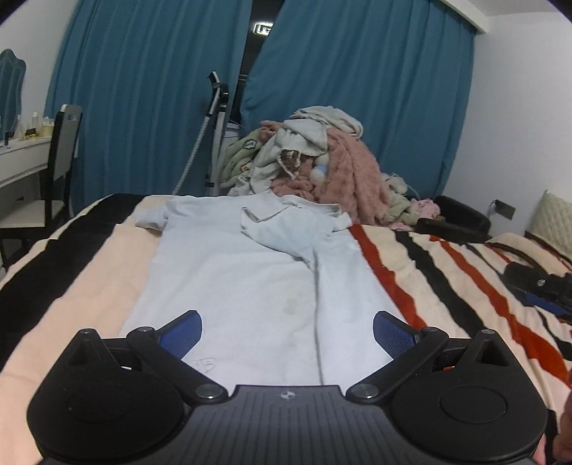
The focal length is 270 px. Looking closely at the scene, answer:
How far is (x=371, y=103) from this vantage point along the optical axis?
1.663 meters

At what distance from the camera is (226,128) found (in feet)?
5.160

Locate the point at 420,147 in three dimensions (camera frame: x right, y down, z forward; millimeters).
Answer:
(1077, -821, 1868)

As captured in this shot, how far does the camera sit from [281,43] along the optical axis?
1358 millimetres

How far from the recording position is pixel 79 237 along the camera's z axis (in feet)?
1.313

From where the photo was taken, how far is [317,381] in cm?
27.6

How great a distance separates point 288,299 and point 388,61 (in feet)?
6.465

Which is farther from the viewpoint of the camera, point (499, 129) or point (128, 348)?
point (499, 129)

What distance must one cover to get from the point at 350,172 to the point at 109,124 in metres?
1.533

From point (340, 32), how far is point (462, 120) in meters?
1.292

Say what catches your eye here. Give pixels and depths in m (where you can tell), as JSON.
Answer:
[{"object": "chair", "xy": [61, 161]}, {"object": "pale blue polo shirt", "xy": [257, 279], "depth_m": 0.441}, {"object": "garment steamer", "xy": [218, 131], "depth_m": 1.347}]

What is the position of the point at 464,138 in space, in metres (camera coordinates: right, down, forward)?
(1.535, -0.950, 1.805)

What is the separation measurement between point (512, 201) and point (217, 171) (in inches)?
78.50

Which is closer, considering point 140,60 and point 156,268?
point 156,268

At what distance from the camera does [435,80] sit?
5.274 ft

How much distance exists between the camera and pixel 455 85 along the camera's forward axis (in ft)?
5.369

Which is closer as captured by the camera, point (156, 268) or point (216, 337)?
point (216, 337)

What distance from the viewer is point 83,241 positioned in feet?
1.294
